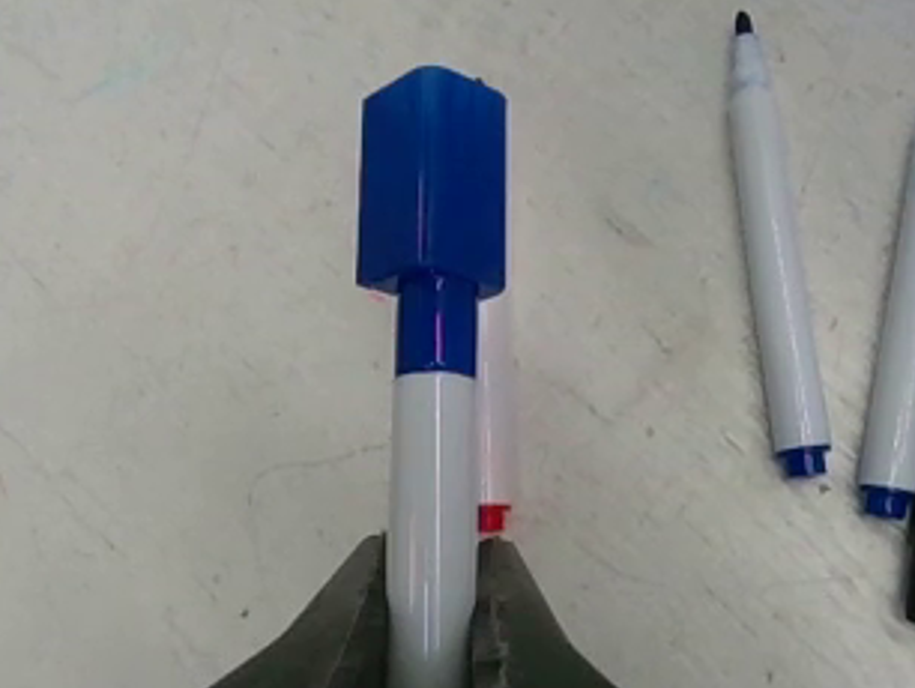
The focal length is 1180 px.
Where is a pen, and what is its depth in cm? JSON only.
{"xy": [775, 273], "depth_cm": 21.1}
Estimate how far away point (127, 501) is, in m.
0.24
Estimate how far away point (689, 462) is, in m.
0.22
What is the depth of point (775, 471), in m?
0.21
